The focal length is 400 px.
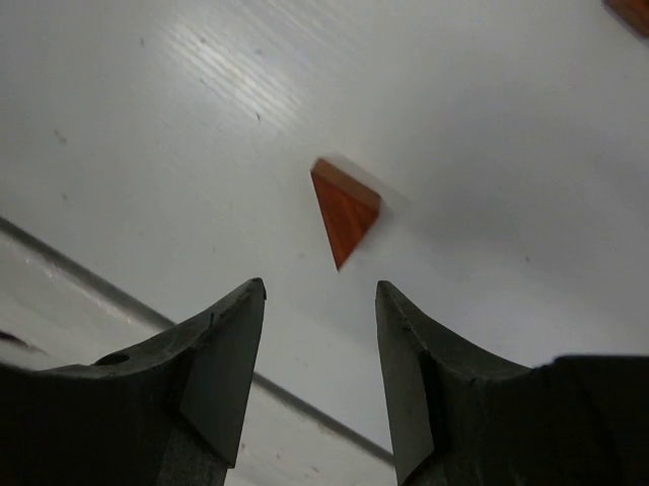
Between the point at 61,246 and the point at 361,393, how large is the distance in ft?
0.796

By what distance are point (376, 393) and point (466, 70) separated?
22.8 centimetres

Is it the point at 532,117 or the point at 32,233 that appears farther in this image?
the point at 32,233

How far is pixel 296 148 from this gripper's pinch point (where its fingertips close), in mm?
104

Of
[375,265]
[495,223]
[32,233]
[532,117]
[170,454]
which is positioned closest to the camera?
[170,454]

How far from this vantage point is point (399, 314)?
0.106 metres

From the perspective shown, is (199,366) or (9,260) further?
(9,260)

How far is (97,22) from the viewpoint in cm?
20.8

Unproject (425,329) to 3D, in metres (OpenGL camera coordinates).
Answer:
(0.022, -0.021, -0.095)

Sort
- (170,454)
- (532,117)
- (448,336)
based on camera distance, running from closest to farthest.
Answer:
(170,454) → (448,336) → (532,117)

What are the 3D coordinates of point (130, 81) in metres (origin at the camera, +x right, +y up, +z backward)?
(-0.113, 0.089, -0.220)

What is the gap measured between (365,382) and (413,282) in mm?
94

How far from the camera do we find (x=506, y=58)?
191 millimetres

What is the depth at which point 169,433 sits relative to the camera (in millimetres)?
67

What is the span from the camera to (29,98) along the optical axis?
23.2 cm

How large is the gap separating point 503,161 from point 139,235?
0.230 m

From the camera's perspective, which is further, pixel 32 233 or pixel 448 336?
pixel 32 233

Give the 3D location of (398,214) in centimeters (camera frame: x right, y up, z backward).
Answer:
(3.8, 1.6, -23.4)

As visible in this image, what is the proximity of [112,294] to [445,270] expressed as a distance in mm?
238

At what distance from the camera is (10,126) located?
0.242 m

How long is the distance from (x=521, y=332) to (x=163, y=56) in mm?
271

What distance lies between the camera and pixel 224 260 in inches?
10.44

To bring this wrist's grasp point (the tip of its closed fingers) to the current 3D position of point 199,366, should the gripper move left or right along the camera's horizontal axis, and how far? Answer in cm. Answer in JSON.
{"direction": "left", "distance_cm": 2.2}

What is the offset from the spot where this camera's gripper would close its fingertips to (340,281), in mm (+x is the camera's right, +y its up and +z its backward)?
(10, -8, -111)

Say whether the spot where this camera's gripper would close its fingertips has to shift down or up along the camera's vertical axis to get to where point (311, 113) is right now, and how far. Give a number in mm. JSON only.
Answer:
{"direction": "up", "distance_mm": 87}

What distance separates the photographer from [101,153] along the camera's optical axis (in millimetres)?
242

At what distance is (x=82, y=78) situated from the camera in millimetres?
223
